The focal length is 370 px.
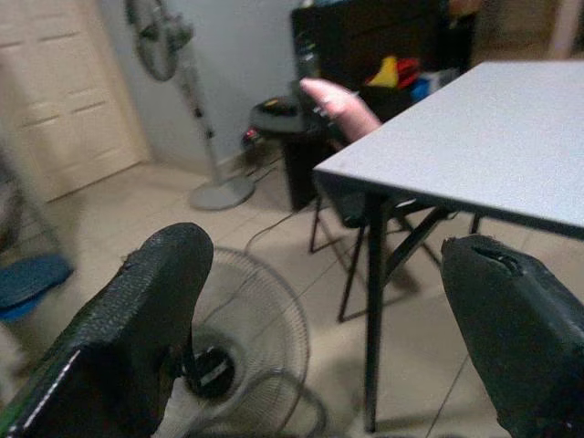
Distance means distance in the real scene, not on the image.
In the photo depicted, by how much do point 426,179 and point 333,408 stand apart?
633 millimetres

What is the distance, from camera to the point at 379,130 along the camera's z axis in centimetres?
70.0

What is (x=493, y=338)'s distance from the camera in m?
0.078

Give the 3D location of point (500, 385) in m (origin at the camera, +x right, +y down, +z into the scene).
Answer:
(0.042, 0.033, 0.075)

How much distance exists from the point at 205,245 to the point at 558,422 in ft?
0.269

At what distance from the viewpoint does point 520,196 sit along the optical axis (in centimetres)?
44.5

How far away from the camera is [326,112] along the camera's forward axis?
0.955 meters

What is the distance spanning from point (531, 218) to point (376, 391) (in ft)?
1.691

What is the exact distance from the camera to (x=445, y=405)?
33.57 inches

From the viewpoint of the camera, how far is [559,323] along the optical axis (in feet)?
0.203

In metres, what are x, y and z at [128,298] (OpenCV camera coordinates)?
(-0.029, 0.013, 0.064)

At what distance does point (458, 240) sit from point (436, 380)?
0.940 m

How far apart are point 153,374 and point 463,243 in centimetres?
7.6

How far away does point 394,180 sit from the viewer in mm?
525

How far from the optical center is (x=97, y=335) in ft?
0.190

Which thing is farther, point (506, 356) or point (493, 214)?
point (493, 214)

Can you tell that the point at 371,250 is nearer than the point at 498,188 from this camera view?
No

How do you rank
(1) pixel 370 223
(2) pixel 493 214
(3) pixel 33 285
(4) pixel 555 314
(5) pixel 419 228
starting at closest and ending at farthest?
(4) pixel 555 314 → (2) pixel 493 214 → (1) pixel 370 223 → (5) pixel 419 228 → (3) pixel 33 285

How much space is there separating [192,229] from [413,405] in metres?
0.931

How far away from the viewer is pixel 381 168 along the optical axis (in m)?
0.564

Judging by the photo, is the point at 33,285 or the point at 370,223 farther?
the point at 33,285

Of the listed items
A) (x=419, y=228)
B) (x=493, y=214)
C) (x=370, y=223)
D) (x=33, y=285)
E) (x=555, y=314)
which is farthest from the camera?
(x=33, y=285)

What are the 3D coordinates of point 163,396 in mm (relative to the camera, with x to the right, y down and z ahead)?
(-25, 34, 72)
